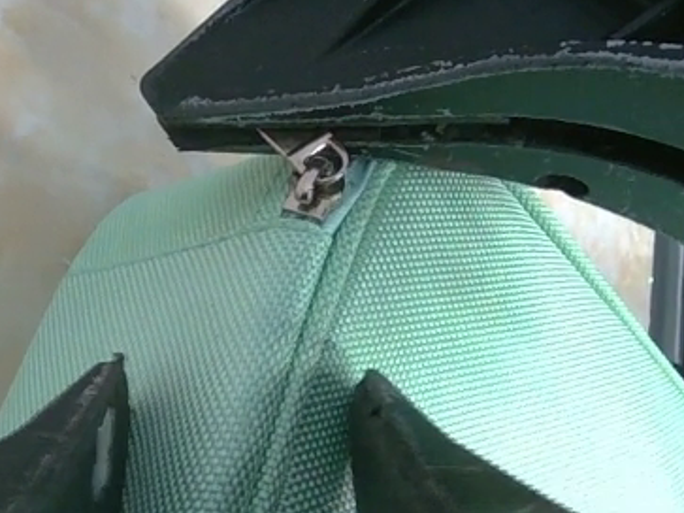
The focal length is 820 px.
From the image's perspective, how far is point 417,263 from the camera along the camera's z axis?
16.4cm

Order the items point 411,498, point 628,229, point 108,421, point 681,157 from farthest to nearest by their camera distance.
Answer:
point 628,229, point 681,157, point 108,421, point 411,498

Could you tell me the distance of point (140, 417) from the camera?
139mm

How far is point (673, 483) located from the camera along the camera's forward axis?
22.9 centimetres

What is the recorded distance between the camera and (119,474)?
0.429ft

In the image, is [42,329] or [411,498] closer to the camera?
[411,498]

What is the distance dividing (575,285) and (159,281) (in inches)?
4.12

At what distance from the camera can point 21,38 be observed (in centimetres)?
20.6

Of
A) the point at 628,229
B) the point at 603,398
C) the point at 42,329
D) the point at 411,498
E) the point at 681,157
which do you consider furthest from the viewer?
the point at 628,229

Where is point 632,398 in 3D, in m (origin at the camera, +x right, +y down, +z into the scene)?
(0.074, 0.037, 0.220)

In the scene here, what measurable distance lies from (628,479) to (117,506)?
0.135m

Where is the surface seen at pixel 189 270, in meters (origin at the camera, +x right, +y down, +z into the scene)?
(-0.030, 0.003, 0.155)

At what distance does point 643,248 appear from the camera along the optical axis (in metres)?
0.537

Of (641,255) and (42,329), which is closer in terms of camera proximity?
(42,329)

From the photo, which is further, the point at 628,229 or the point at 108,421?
the point at 628,229

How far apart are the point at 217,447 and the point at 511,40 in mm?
83

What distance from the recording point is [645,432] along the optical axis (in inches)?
8.70

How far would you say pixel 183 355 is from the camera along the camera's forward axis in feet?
0.467

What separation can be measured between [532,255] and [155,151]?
0.362 feet

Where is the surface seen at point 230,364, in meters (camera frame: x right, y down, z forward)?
(-0.019, 0.018, 0.136)

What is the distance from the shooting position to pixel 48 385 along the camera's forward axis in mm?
161

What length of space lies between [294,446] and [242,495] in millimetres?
12

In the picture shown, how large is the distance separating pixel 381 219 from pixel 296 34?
0.038 metres
